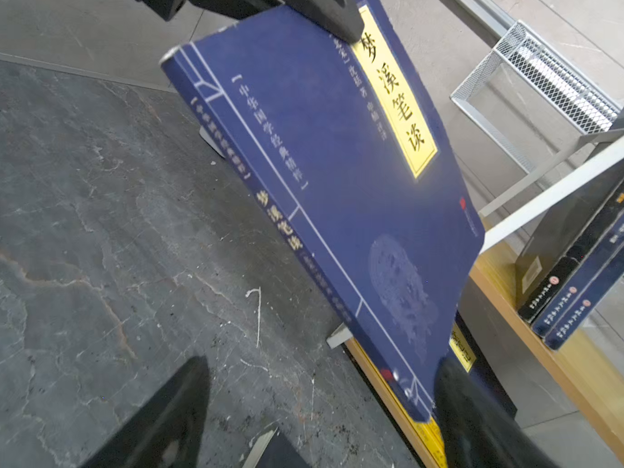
Which direction, left or right from the camera's perspective, does the blue book at (318, 112) travel if someone pushes it directly toward the larger black book at (576, 222)? Answer: right
With the camera looking straight north, which compass direction, west or east, leads from the blue book at (318, 112) toward the larger black book at (576, 222)? Answer: east
